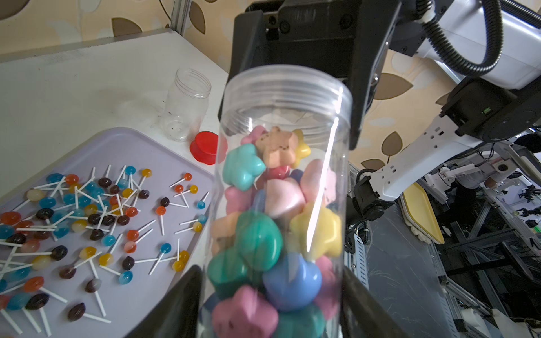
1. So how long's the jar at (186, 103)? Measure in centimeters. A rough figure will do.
around 14 cm
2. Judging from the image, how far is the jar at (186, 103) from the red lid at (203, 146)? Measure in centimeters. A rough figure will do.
around 9 cm
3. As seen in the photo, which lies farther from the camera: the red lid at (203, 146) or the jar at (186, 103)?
the red lid
